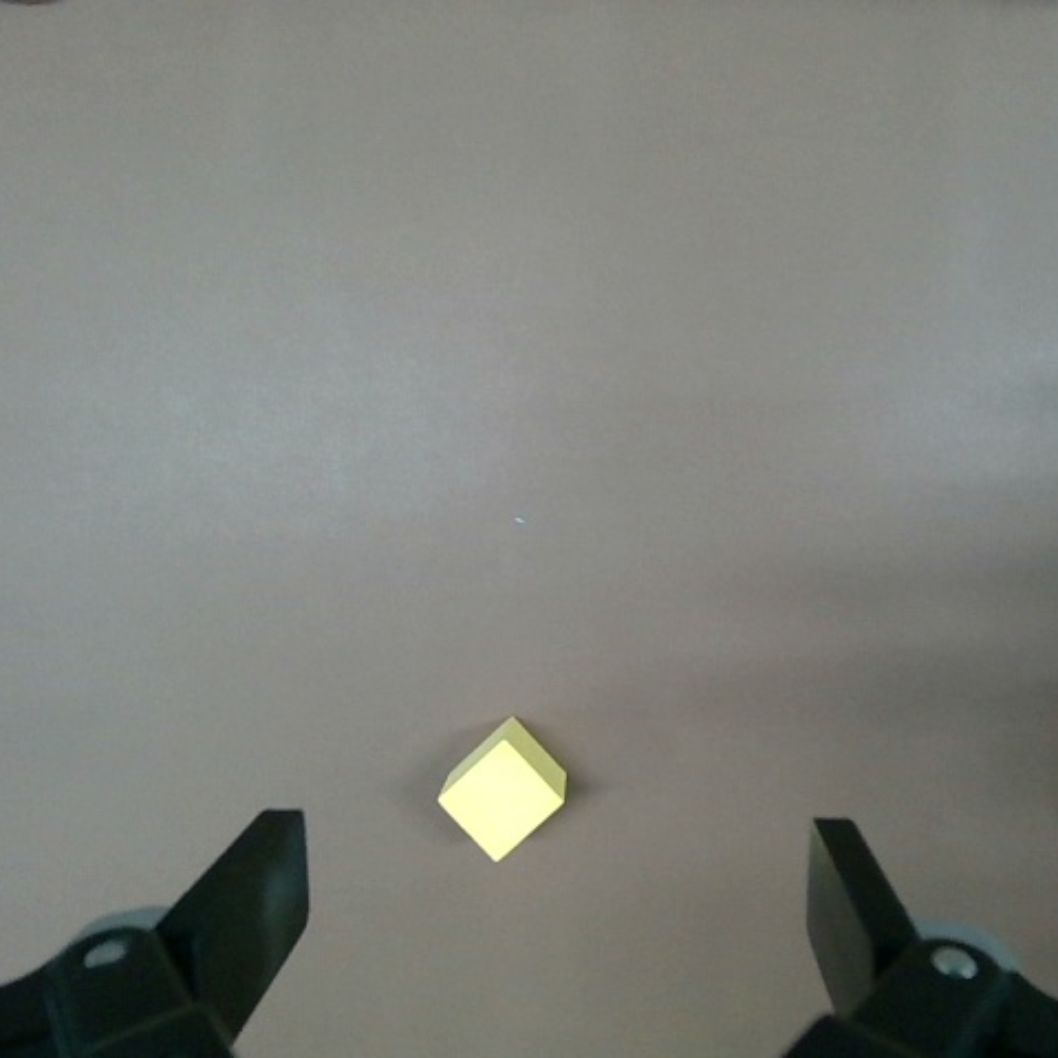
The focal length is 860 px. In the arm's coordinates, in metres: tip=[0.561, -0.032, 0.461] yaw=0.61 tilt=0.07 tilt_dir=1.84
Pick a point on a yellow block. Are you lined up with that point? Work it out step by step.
Yellow block: at (505, 787)
Spot straight below the gripper: (586, 607)
Offset right in the picture ≈ -0.056 m
Offset up in the picture ≈ -0.116 m
Picture right, in the arm's axes = (cos(yaw), sin(yaw)) = (cos(0.61), sin(0.61)) = (0.820, 0.573)
Picture up, in the arm's axes = (-sin(yaw), cos(yaw)) = (-0.573, 0.820)
Move = offset right × picture right + offset up × picture up = -0.056 × (0.820, 0.573) + (-0.116) × (-0.573, 0.820) = (0.021, -0.127) m
Target = tip + move = (0.561, -0.032) + (0.021, -0.127) = (0.582, -0.159) m
Distance to move = √(0.021² + (-0.127)²) = 0.129 m
Lined up (within 0.02 m)? 0.129 ≥ 0.02, so no
